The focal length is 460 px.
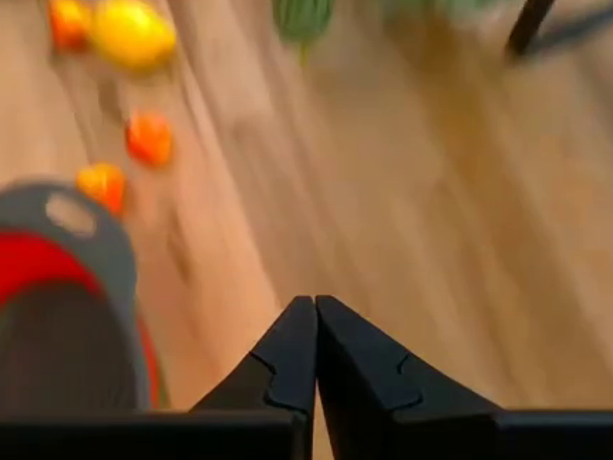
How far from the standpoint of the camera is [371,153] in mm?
296

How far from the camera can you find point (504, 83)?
0.291 m

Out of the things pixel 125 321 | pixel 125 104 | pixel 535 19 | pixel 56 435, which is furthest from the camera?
pixel 125 104

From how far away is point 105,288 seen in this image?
0.226 metres

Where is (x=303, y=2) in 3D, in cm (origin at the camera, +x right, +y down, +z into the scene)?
(-0.2, -12.1, 24.6)

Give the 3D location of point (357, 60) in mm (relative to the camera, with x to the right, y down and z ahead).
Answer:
(33, -111, 306)

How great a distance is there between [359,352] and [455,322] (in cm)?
21.5

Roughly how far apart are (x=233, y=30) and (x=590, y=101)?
0.232m

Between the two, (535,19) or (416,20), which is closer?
(535,19)

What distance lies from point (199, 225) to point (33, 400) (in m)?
0.161

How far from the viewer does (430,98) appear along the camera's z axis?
0.296m

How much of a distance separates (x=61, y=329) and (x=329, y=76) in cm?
24.6

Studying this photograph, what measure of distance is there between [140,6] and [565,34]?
271mm

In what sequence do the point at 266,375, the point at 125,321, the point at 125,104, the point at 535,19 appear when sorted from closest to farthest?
the point at 266,375 → the point at 125,321 → the point at 535,19 → the point at 125,104

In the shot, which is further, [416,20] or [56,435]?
[416,20]

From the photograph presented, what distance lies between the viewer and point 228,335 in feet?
0.958

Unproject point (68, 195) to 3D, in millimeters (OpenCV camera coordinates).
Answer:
(-126, -18, 235)

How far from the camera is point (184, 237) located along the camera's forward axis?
0.306 meters

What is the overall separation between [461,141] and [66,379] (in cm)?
29.6

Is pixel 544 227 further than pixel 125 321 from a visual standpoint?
Yes

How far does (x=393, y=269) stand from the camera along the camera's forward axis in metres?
0.284

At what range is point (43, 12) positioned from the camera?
1.142 feet

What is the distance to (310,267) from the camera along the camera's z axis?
29.3 cm
